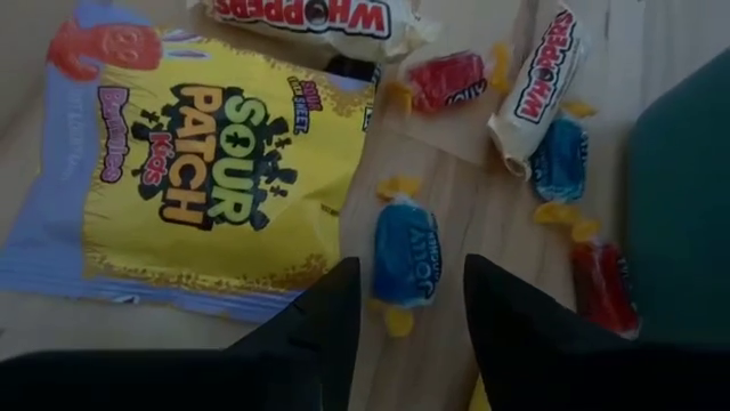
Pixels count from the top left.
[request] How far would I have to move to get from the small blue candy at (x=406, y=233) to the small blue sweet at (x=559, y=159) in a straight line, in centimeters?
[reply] 6.8 cm
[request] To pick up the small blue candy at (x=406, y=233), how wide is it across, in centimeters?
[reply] 2.0 cm
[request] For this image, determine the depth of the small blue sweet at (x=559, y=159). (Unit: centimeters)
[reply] 13.6 cm
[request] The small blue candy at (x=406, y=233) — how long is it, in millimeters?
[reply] 33 mm
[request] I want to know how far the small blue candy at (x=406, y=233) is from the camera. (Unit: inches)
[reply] 4.4 in
